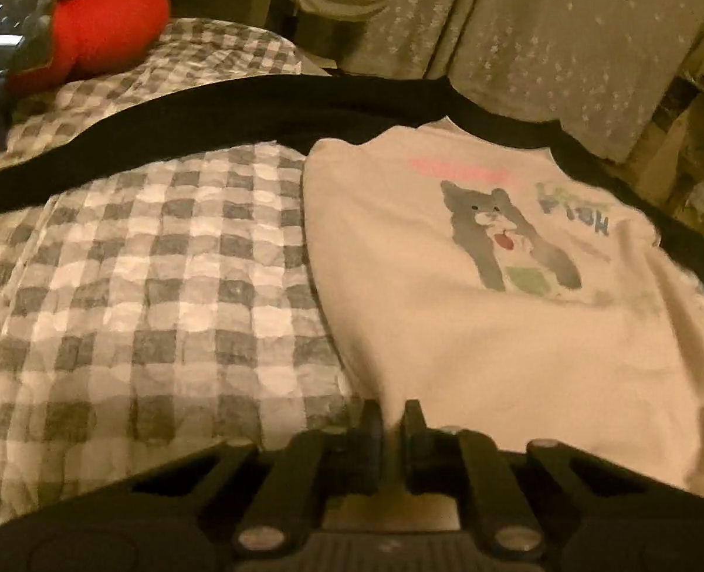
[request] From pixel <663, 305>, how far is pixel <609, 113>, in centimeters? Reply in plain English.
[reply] Pixel <663, 305> and pixel <609, 113> sit about 202.2 cm from each other.
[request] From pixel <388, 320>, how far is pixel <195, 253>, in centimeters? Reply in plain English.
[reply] Pixel <388, 320> and pixel <195, 253> sit about 9.7 cm from each other.
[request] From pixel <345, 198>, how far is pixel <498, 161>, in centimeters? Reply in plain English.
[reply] Pixel <345, 198> and pixel <498, 161> sit about 20.1 cm from each other.
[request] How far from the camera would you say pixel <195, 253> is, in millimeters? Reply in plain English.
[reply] The estimated depth of pixel <195, 253> from the camera is 203 mm.
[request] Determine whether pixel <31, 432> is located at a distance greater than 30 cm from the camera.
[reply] nope
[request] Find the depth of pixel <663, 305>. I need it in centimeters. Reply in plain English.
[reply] The camera is separated from pixel <663, 305> by 27.8 cm.
